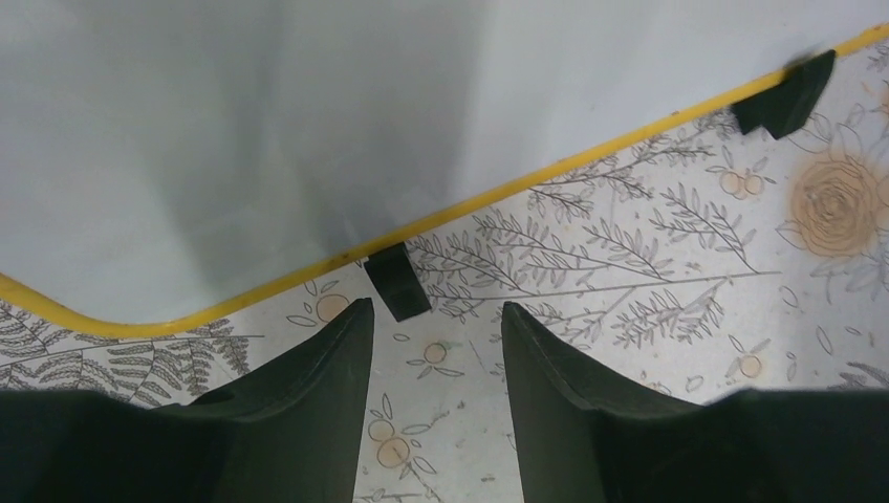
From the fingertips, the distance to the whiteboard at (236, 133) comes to eight centimetres.
